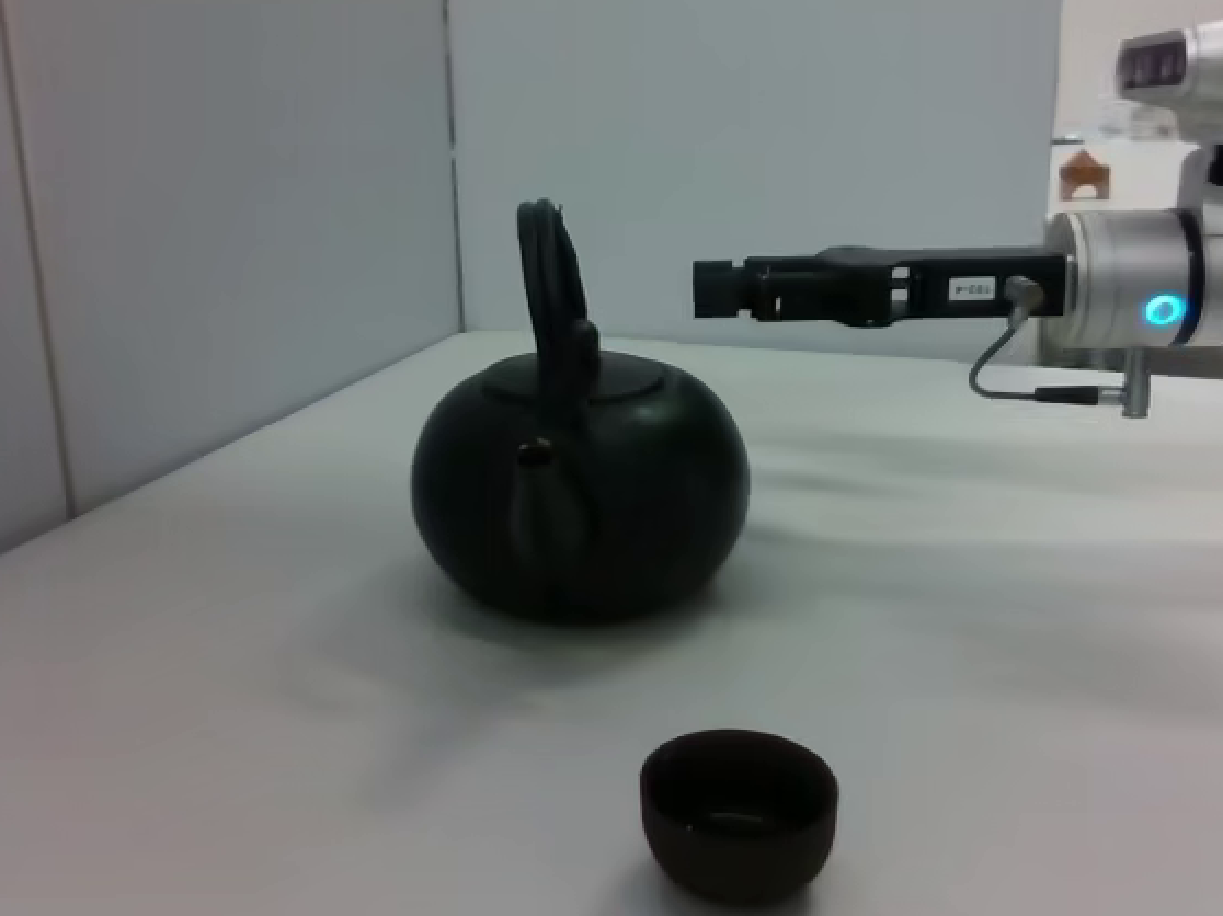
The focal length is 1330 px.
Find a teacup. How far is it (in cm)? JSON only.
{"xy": [737, 811], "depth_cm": 37.1}
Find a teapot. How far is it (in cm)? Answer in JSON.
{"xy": [581, 481], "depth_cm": 47.1}
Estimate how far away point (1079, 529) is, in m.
0.58
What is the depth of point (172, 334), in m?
0.69
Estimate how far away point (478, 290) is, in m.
0.98
